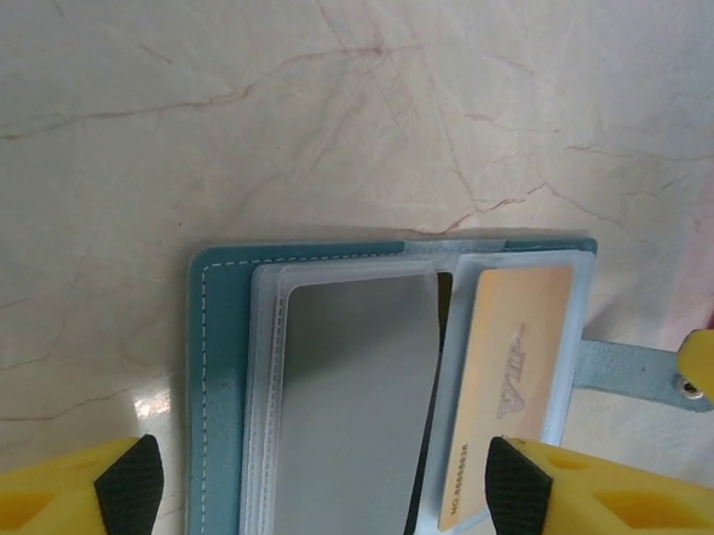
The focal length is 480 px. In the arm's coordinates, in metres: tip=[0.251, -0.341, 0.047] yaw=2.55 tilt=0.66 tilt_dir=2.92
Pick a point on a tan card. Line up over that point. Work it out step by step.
Tan card: pixel (518, 315)
Where the gripper would land: (271, 421)
Gap right in the image: about 0.086 m
Gap up in the image: about 0.011 m
Image right, in the arm's axes = (cos(yaw), sin(yaw)) = (cos(2.55), sin(2.55)) = (-0.830, 0.558)
Image up, in the arm's axes = (-sin(yaw), cos(yaw)) = (-0.558, -0.830)
Move = gap right * image right + gap up * image up = 0.086 * (-0.830, 0.558) + 0.011 * (-0.558, -0.830) = (-0.078, 0.039) m
Goal = tip + move = (0.251, -0.341) + (-0.078, 0.039) = (0.173, -0.302) m
Distance to move = sqrt((-0.078)^2 + 0.039^2) = 0.087 m
Lined up to begin with (within 0.02 m)? 0.087 >= 0.02, so no
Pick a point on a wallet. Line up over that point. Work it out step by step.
Wallet: pixel (357, 372)
Where the gripper would land: (271, 421)
Gap right in the image: about 0.024 m
Gap up in the image: about 0.007 m
Image right, in the arm's axes = (cos(yaw), sin(yaw)) = (cos(2.55), sin(2.55)) = (-0.830, 0.558)
Image up, in the arm's axes = (-sin(yaw), cos(yaw)) = (-0.558, -0.830)
Move = gap right * image right + gap up * image up = 0.024 * (-0.830, 0.558) + 0.007 * (-0.558, -0.830) = (-0.024, 0.008) m
Goal = tip + move = (0.251, -0.341) + (-0.024, 0.008) = (0.227, -0.333) m
Distance to move = sqrt((-0.024)^2 + 0.008^2) = 0.025 m
Lined up to begin with (within 0.02 m)? 0.025 >= 0.02, so no
